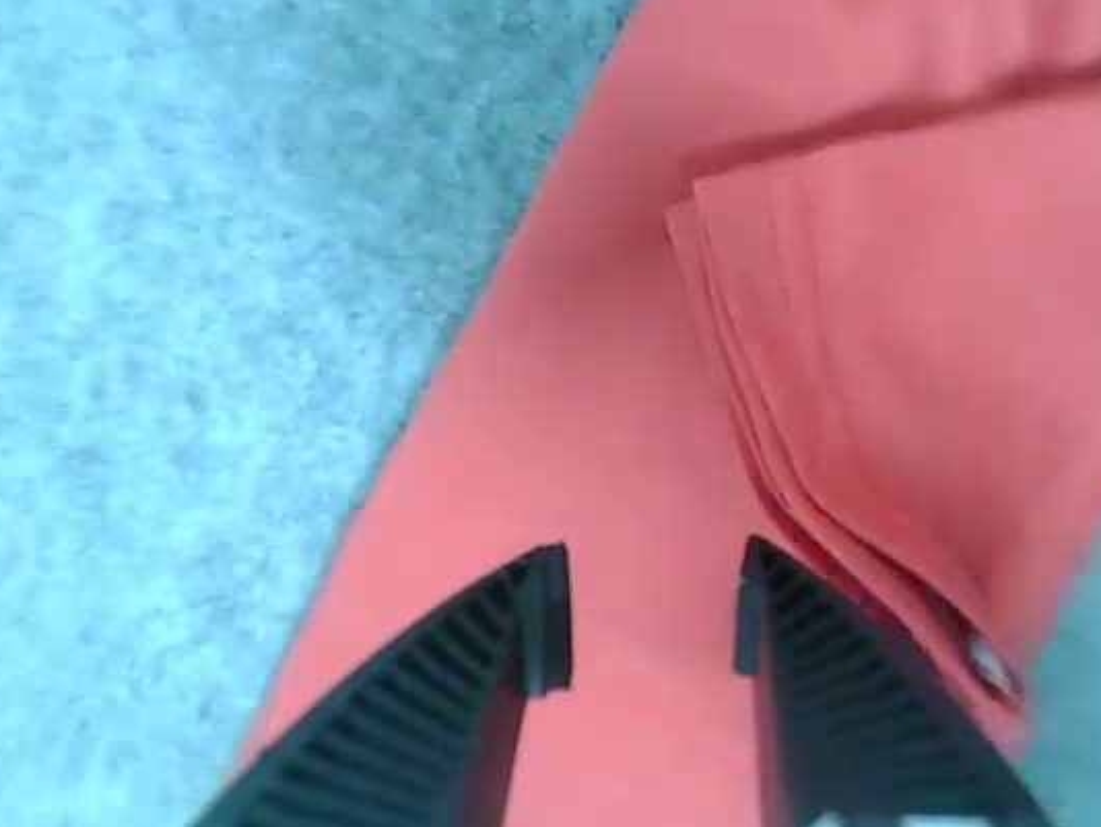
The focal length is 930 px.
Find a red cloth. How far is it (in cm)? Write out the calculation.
Pixel: (947, 151)
Edges: (521, 229), (1098, 523)
Size in pixels = √((1098 − 521)² + (523 − 229)²) = 648 px
Actual size ≈ 13.1 cm
Distance from the camera = focal length × actual size ÷ size in pixels = 930 × 13.1 ÷ 648 = 18.8 cm
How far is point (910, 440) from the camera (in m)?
0.189
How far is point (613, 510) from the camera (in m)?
0.202
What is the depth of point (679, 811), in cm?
21.7
